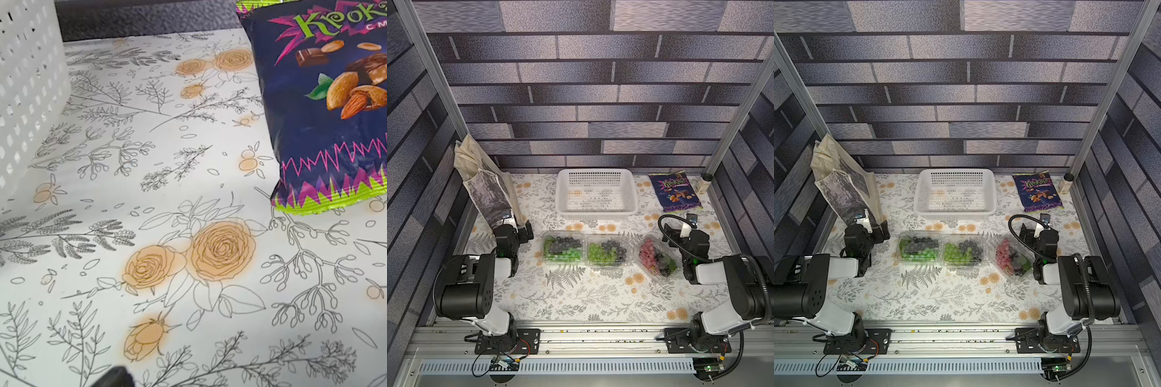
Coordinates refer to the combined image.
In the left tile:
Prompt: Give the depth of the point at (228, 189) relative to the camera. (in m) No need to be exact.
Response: 0.25 meters.

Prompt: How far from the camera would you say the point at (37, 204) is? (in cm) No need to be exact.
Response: 29 centimeters.

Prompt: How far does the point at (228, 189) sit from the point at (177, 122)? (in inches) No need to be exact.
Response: 3 inches.

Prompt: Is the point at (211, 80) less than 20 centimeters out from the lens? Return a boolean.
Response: False

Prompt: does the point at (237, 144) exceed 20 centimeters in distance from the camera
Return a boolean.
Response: True

